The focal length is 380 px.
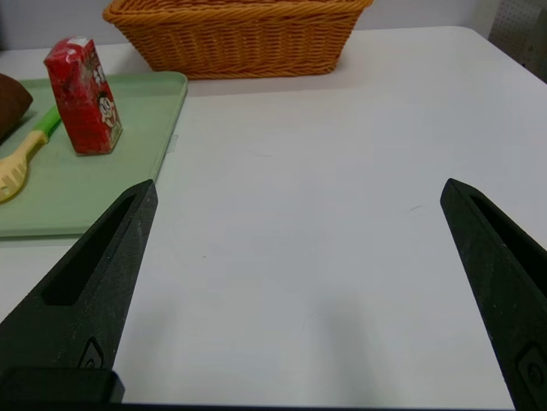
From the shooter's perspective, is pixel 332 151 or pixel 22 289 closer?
pixel 22 289

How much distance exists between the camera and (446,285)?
22.3 cm

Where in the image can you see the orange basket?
[244, 40]

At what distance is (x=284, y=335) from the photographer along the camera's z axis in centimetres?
20.3

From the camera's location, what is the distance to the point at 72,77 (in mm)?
288

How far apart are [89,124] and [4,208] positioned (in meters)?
0.095

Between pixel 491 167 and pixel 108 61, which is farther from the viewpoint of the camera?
pixel 108 61

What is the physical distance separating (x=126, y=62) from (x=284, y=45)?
0.240m

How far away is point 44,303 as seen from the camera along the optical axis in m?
0.071

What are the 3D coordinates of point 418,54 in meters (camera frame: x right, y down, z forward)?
(0.191, -0.199, 0.496)

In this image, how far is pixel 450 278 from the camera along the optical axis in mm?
228

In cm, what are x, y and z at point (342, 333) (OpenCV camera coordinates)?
(3.7, 6.9, 20.3)

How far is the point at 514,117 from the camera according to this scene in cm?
36.7

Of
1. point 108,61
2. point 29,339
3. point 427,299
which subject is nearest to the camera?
point 29,339

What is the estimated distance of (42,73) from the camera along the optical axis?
1.647ft

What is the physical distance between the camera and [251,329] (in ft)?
0.679

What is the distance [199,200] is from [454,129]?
0.245 metres

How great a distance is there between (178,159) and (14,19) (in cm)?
44.3
